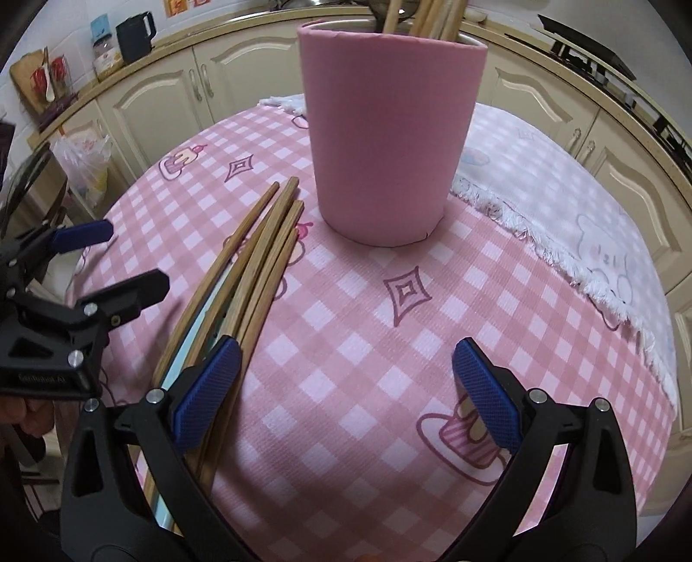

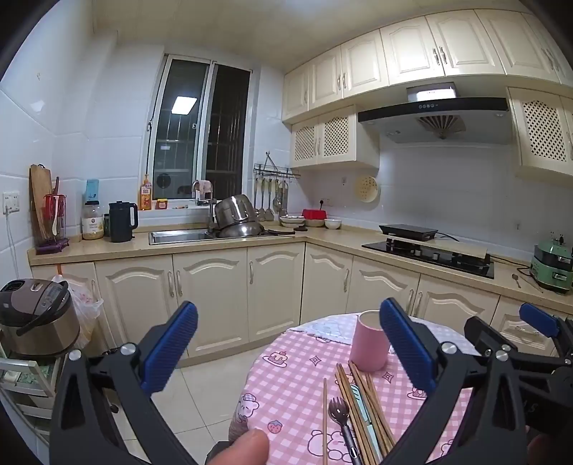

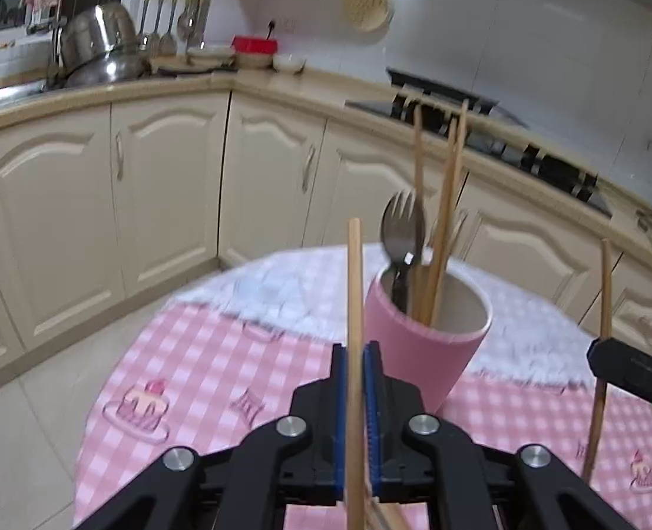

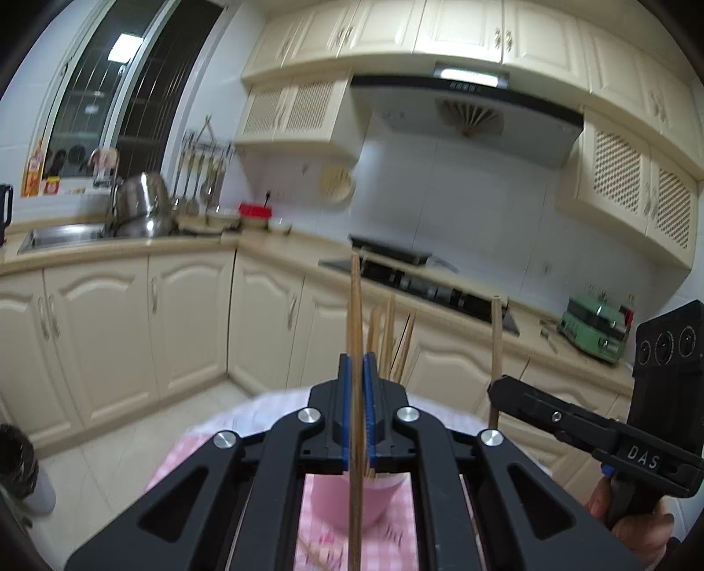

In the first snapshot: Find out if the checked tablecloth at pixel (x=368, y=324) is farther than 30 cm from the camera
No
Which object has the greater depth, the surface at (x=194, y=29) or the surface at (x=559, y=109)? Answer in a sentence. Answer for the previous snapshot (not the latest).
The surface at (x=194, y=29), it's more distant.
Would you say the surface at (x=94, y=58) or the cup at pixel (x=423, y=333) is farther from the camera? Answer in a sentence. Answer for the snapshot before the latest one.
The surface at (x=94, y=58) is the more distant one.
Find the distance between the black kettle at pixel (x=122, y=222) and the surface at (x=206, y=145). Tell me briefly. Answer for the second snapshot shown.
Somewhere around 94.2 cm.
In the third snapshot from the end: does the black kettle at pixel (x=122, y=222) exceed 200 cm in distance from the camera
No
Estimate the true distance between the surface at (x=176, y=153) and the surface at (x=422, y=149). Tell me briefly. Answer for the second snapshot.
~184.5 cm
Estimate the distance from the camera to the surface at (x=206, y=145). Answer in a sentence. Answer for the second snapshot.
The surface at (x=206, y=145) sits about 159.4 cm away.
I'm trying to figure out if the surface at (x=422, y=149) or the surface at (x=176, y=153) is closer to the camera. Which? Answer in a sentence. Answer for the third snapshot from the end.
The nearer one is the surface at (x=422, y=149).
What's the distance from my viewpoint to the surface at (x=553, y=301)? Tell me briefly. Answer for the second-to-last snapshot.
About 73.5 cm from the camera.
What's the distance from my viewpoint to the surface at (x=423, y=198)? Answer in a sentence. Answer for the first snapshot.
The surface at (x=423, y=198) sits about 12.3 cm away.
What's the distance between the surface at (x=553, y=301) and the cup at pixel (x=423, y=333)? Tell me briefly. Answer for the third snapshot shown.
Looks like 72.9 cm.
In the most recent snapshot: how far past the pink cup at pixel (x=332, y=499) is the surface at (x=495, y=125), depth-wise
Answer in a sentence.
It's 67.5 cm farther away.
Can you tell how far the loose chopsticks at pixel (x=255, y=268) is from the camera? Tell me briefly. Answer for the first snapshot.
13.6 cm or so.
